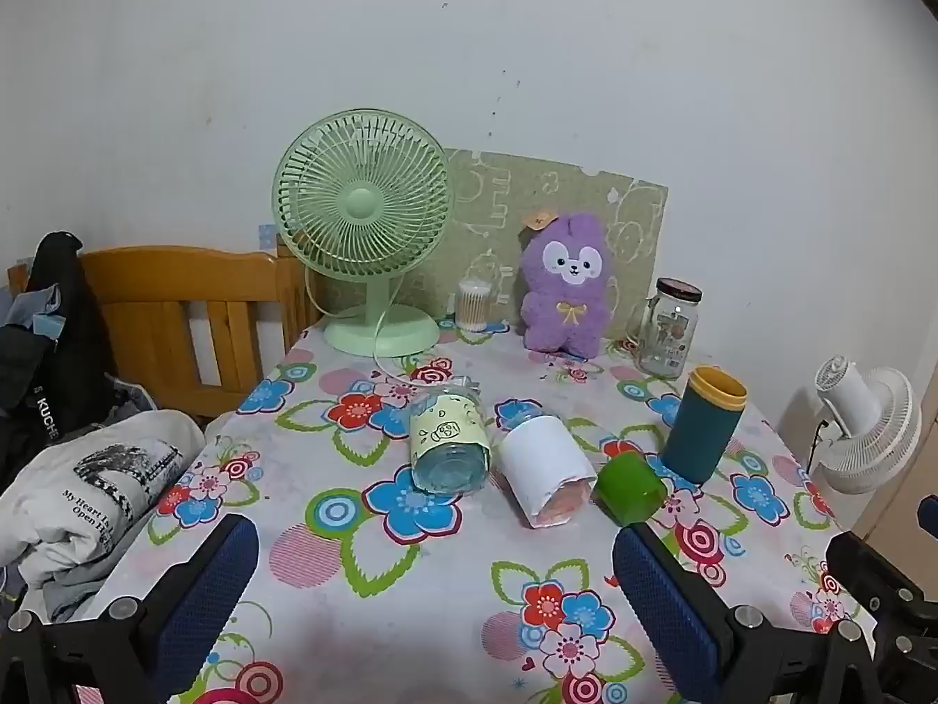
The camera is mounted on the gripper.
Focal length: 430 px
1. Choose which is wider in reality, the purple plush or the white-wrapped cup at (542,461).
the purple plush
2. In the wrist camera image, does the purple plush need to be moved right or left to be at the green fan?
left
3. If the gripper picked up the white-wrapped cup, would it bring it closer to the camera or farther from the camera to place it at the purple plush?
farther
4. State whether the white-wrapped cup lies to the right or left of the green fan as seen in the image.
right
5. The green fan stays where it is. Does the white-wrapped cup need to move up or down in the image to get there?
up
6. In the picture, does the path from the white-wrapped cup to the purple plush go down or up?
up
